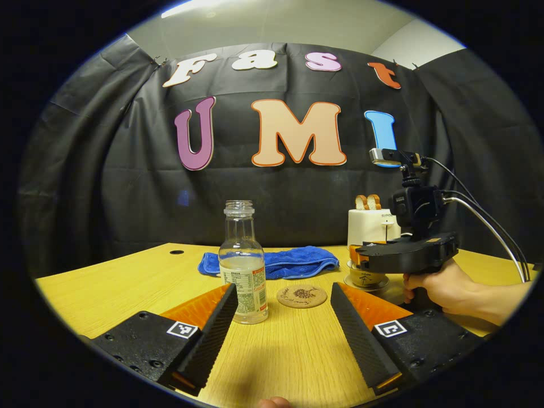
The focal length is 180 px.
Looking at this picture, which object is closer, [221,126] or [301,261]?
[301,261]

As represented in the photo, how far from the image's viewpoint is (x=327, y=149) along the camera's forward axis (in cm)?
68.6

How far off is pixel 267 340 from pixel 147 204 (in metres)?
0.82

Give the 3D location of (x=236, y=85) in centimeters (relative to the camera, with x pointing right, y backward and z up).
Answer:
(-18.1, -68.7, 64.9)

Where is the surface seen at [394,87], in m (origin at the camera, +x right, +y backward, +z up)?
(0.691, -0.651, 0.777)

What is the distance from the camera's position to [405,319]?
57mm

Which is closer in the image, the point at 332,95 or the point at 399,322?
the point at 399,322

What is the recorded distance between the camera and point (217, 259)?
47.8 cm

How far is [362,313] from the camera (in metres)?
0.08

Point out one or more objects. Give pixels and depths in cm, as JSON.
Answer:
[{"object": "standing bottle", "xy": [244, 267], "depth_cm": 21.3}]

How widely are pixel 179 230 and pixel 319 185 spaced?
0.64 metres

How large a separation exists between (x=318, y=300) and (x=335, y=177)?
0.56 m

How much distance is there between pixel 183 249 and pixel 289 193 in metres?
0.50

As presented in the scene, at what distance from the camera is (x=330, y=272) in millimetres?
406

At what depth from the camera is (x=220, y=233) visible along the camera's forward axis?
726 mm

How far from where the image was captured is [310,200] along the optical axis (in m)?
0.70

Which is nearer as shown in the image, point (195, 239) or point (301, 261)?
point (301, 261)

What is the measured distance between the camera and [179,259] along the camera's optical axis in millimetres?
515
